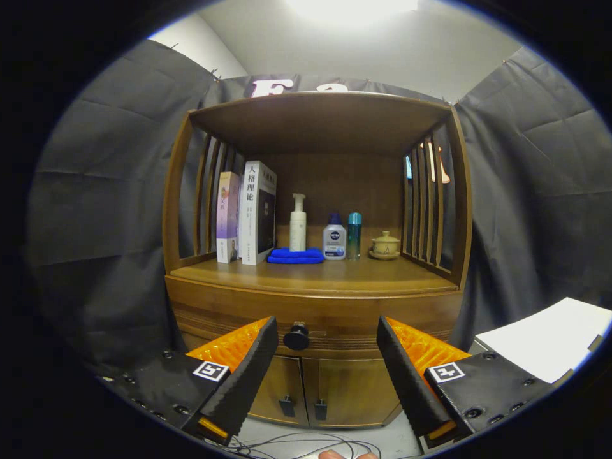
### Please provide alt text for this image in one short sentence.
A robotic gripper faces a wooden cabinet holding books, toiletries and a small lidded pot.

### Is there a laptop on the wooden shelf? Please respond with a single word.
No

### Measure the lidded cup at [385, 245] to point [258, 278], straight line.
34.7 cm.

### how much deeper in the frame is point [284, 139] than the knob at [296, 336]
28.2 cm.

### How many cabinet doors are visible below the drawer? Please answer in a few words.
Two cabinet doors

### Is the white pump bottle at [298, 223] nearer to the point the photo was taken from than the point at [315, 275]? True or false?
False.

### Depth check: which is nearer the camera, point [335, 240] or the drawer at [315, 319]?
The drawer at [315, 319].

